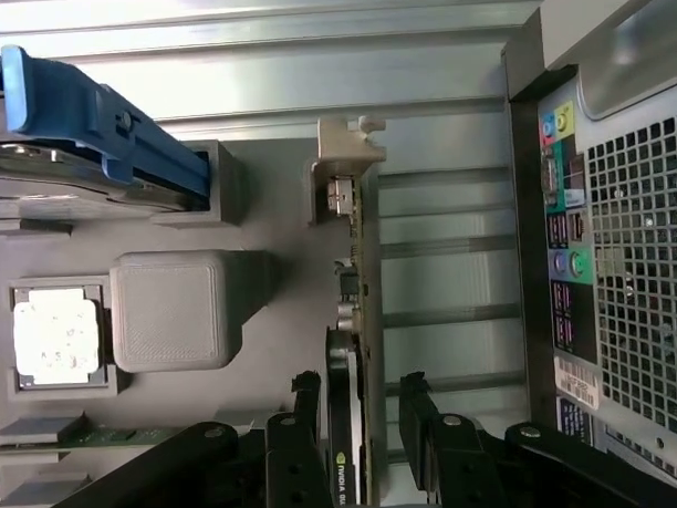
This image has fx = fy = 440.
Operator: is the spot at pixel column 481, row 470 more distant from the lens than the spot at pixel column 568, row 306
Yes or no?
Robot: no
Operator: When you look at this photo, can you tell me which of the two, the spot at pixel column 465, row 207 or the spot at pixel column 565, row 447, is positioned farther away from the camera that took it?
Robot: the spot at pixel column 465, row 207
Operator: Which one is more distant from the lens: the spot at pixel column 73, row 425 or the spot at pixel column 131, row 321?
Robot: the spot at pixel column 73, row 425
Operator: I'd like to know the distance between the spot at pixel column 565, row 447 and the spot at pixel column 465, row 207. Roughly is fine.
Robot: around 17cm
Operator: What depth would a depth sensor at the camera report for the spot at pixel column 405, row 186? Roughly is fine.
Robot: around 25cm
